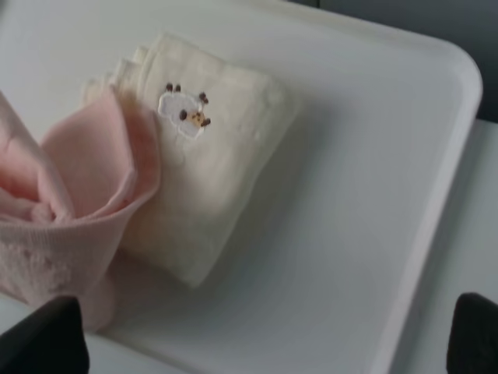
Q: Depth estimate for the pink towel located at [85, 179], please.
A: Roughly 29.0 centimetres from the viewpoint.
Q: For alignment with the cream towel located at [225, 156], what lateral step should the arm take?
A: About 1.8 centimetres left, I think.
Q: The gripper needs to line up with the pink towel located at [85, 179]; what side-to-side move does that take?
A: It comes to 10.4 centimetres left.
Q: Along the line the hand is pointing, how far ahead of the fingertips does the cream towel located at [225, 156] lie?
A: Still 18.0 centimetres.
